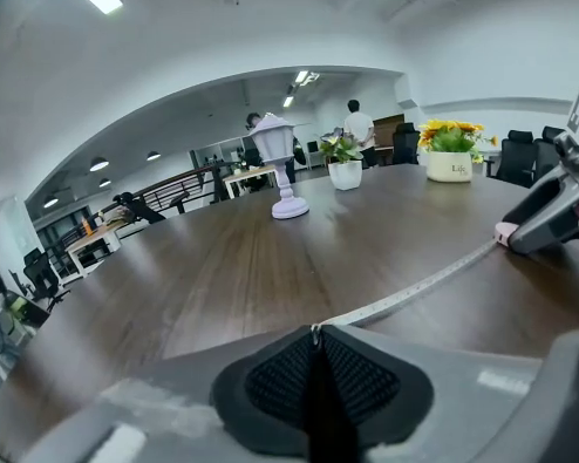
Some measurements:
How far back from the lens is the point at column 213, row 274, in centimeters? Leave out the unit. 21.5
Depth to the point at column 390, row 320, please. Answer in centimeters. Leave out the unit. 10.2
Find the distance between the point at column 414, row 313 and the camera. Answer in centimeters. Leave out the unit. 10.0
how far is it the point at column 414, row 313 to the point at column 327, row 249
Answer in centimeters. Leave out the unit. 12.2
how far the point at column 213, row 220 from the point at column 268, row 90
Answer in centimeters. Leave out the unit. 565.7
